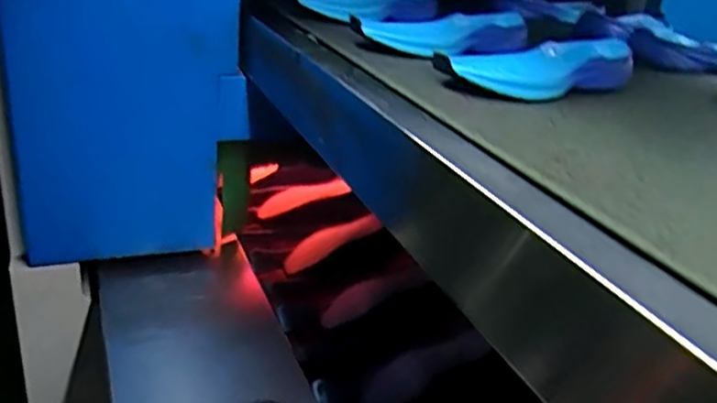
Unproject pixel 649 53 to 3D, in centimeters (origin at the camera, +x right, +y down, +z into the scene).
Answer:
(39.6, -20.2, 89.9)

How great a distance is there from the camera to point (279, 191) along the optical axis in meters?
1.283

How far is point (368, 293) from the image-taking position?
101.2 centimetres

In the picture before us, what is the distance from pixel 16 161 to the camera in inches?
35.63

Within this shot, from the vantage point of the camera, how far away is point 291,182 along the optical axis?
1.335 m

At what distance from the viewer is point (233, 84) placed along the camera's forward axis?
0.955 metres

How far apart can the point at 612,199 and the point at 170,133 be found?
731mm

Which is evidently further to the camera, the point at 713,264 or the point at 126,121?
the point at 126,121

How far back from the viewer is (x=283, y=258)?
1183 mm

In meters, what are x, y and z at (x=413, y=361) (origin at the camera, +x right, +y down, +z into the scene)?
(0.074, 0.216, 0.892)

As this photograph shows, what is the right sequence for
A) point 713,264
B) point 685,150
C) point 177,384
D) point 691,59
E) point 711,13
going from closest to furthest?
point 713,264, point 685,150, point 177,384, point 691,59, point 711,13

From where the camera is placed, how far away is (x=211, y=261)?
1.038 m

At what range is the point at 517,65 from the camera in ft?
2.304

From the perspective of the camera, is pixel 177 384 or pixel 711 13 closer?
pixel 177 384

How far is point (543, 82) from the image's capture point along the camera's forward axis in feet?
2.239

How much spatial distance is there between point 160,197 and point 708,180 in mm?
784

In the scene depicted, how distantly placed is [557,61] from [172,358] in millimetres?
599

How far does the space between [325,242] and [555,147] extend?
66.3 cm

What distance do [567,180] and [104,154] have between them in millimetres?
732

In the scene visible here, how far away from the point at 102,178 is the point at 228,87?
0.767ft

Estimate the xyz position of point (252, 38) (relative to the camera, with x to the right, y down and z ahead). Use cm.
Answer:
(-14.6, -22.4, 90.9)

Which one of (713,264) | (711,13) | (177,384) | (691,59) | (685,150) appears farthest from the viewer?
(711,13)

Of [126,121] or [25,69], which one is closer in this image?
[25,69]
